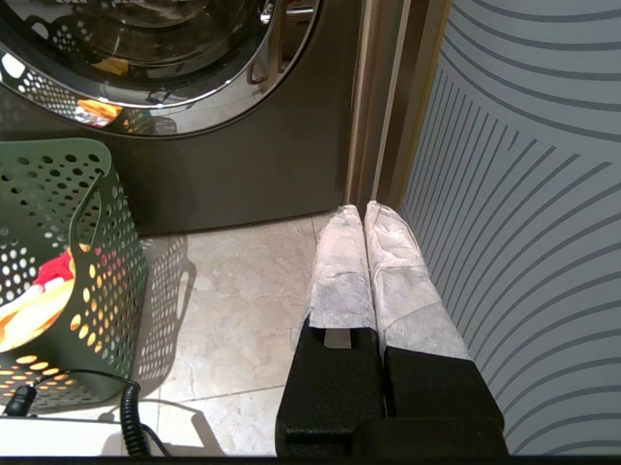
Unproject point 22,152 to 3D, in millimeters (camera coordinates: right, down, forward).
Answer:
(-502, -141, 747)

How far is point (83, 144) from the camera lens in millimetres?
741

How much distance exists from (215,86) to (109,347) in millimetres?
461

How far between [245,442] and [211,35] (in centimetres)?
66.8

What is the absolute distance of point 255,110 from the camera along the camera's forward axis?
2.452ft

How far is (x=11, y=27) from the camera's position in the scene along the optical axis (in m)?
0.597

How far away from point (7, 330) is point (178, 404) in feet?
0.996

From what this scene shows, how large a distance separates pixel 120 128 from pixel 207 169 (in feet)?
0.577

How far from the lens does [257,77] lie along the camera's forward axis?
27.45 inches

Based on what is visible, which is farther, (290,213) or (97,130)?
(290,213)

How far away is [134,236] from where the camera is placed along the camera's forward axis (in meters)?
0.820

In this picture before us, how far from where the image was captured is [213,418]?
744 millimetres

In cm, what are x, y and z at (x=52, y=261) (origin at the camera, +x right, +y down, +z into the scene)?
(-50.7, 5.7, 83.8)

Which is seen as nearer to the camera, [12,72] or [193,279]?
[12,72]

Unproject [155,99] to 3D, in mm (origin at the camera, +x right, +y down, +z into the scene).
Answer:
(-257, -222, 704)

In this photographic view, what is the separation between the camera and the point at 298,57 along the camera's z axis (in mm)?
688

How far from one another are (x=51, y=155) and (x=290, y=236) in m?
0.502

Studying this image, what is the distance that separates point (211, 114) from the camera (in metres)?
0.733

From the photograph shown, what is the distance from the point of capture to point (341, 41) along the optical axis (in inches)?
27.18

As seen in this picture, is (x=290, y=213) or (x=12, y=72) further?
(x=290, y=213)

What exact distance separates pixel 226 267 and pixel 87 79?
17.94 inches
